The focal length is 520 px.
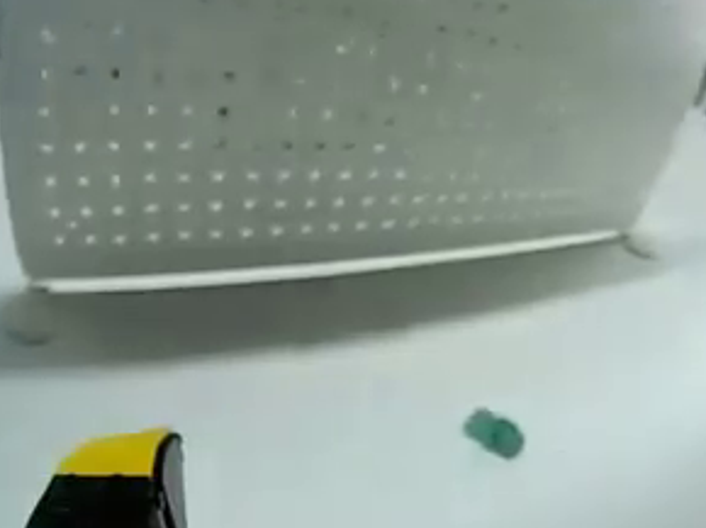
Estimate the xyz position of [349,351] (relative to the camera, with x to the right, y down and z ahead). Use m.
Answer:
(-0.004, 0.068, 0.402)

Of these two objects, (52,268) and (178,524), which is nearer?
(178,524)

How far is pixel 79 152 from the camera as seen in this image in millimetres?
318

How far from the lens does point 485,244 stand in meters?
0.54

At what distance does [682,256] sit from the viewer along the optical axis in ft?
2.05

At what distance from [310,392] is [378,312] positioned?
10.9 centimetres

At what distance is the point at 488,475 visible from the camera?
32.5cm

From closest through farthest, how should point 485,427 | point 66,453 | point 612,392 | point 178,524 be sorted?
point 178,524 < point 66,453 < point 485,427 < point 612,392

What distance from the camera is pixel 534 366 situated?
0.42 metres

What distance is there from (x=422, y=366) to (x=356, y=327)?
63 mm

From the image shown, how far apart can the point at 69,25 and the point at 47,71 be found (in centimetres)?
3.3

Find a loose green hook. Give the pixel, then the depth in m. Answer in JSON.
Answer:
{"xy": [495, 436], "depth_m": 0.345}

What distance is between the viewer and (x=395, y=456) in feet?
1.09

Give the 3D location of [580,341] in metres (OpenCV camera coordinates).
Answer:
(0.210, 0.078, 0.451)

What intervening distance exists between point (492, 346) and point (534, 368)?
0.04 m

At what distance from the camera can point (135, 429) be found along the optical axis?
1.011 ft

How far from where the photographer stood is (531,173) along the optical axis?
1.616 feet

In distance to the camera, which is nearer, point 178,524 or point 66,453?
point 178,524
